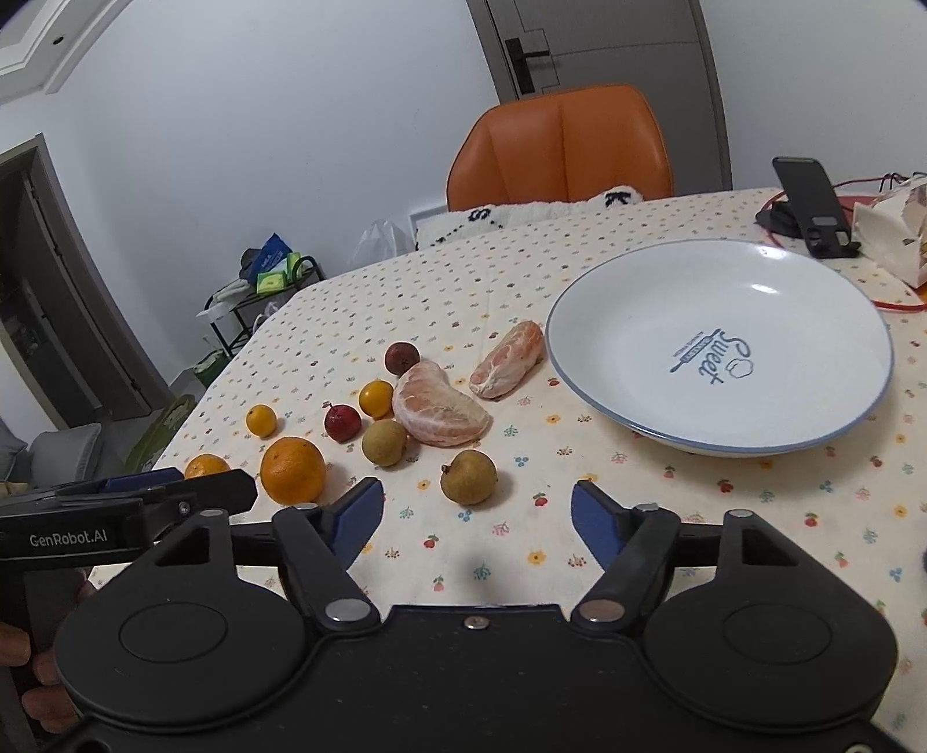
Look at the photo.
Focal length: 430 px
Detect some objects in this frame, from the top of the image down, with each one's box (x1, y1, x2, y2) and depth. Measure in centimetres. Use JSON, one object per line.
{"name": "orange leather chair", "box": [447, 85, 673, 211], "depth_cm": 74.3}
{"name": "black smartphone", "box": [772, 157, 859, 258], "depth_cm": 29.6}
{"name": "clear plastic bag", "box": [349, 220, 414, 270], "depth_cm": 160.2}
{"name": "white plate", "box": [546, 240, 893, 456], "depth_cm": 23.9}
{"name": "peeled pomelo segment", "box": [469, 320, 544, 399], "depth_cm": 27.0}
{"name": "peeled pomelo segment", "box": [393, 360, 492, 447], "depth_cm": 25.2}
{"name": "orange fruit", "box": [359, 379, 393, 419], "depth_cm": 28.8}
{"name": "orange fruit", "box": [246, 404, 278, 439], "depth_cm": 31.3}
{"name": "red cherry", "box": [324, 405, 362, 443], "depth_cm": 28.0}
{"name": "orange fruit", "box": [260, 437, 326, 506], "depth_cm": 23.0}
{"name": "orange fruit", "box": [184, 454, 230, 479], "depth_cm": 25.8}

